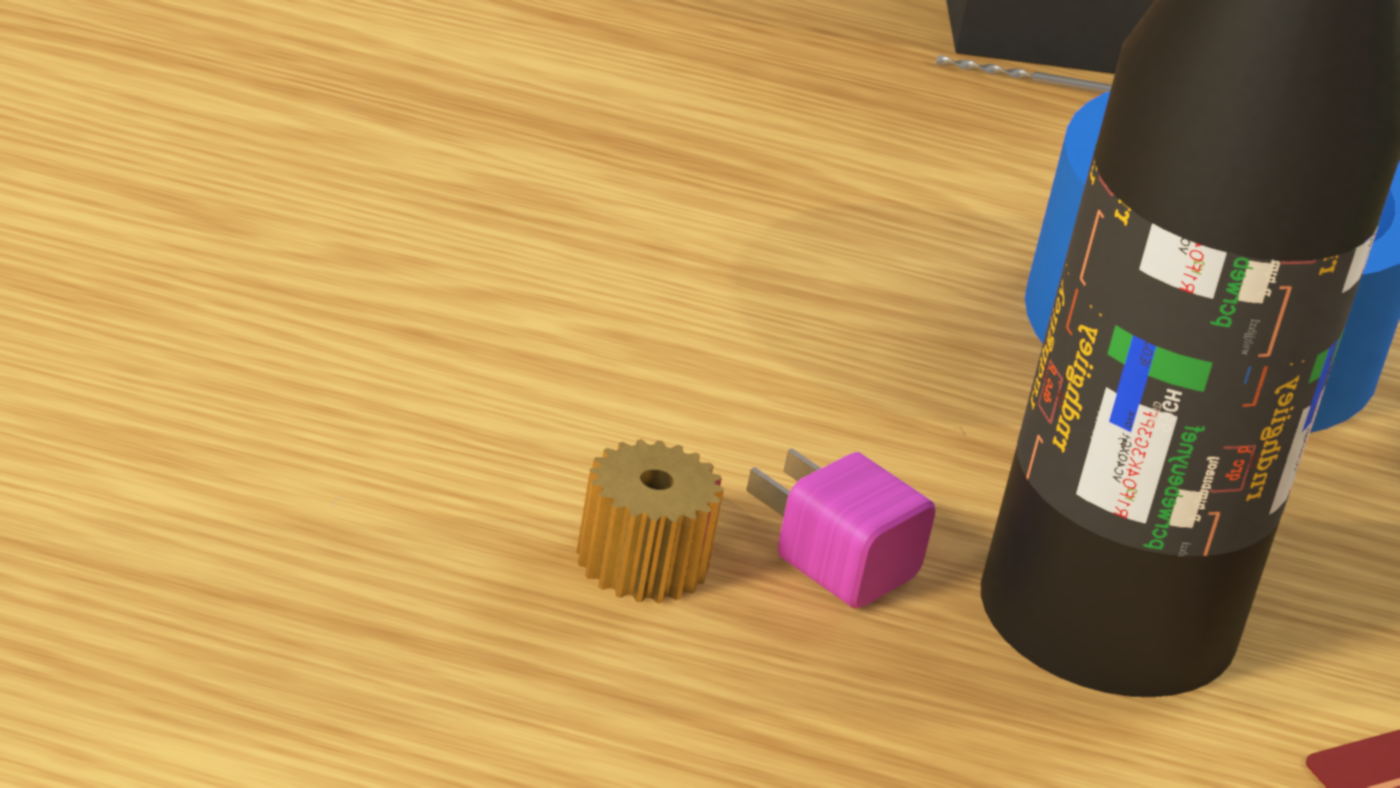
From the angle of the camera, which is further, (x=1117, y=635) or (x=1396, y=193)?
(x=1396, y=193)

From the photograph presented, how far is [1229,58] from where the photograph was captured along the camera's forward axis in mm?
583

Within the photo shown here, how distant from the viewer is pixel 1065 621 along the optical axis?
657 millimetres

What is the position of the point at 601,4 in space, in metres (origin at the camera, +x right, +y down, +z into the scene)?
(-0.029, -0.115, 0.891)

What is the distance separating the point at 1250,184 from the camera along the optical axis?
1.931 ft

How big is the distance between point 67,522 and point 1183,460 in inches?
9.47

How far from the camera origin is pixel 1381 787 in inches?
25.56

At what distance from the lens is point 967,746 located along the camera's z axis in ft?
2.101

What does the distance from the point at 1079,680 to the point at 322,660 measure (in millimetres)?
166

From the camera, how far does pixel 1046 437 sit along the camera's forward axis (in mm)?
645

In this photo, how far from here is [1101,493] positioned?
63.7 centimetres

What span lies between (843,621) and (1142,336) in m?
0.101

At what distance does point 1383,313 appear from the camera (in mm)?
749

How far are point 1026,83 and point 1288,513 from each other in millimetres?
207

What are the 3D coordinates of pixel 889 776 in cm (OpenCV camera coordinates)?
(4.0, 8.0, 62.9)

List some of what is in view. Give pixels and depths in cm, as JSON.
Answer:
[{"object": "charger", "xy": [848, 524], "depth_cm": 66.3}]

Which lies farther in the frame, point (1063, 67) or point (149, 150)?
point (1063, 67)

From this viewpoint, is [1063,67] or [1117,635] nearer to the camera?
[1117,635]
